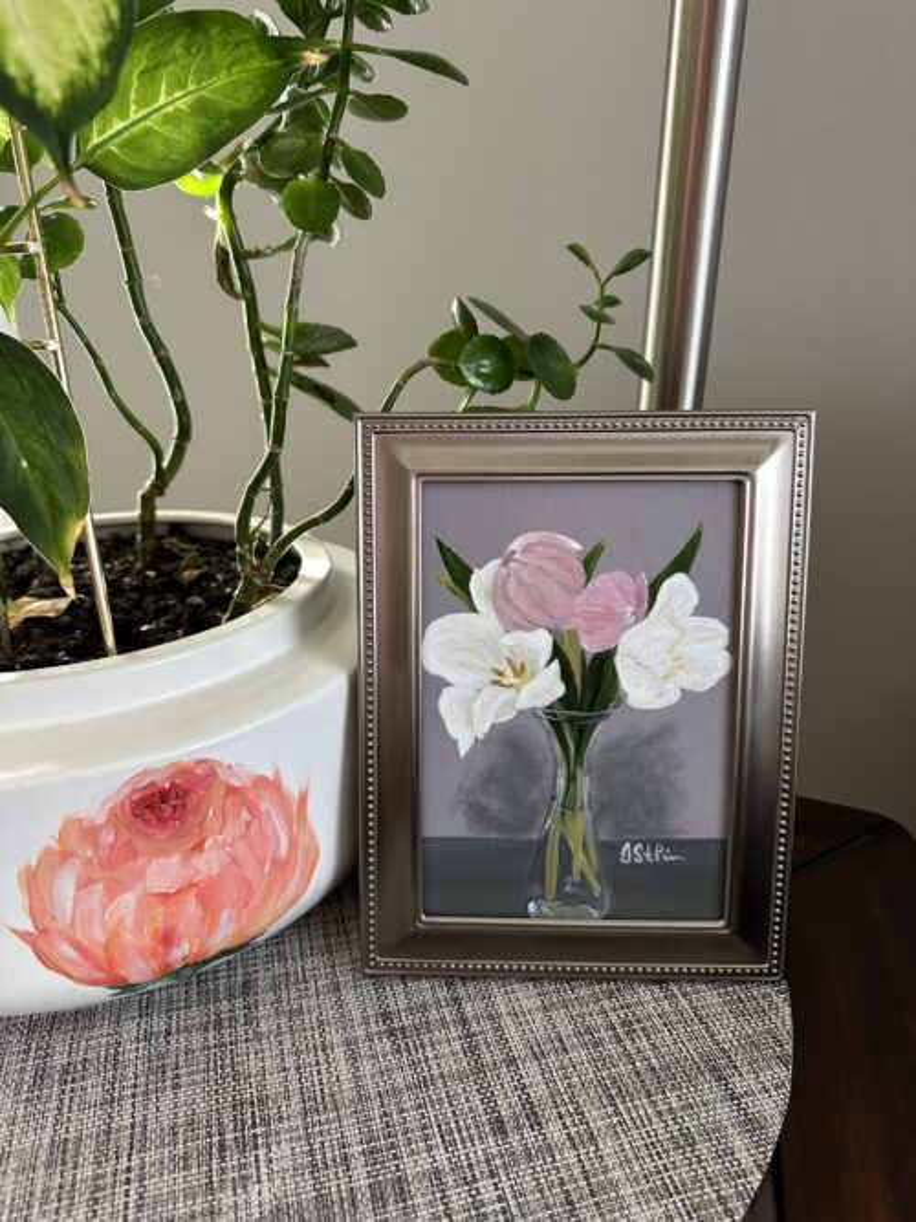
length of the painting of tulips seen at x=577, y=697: 17.0 centimeters
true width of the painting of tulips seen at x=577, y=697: 12.1 centimeters
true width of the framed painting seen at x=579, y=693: 16.8 centimeters
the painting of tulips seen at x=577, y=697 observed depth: 66.7 centimeters
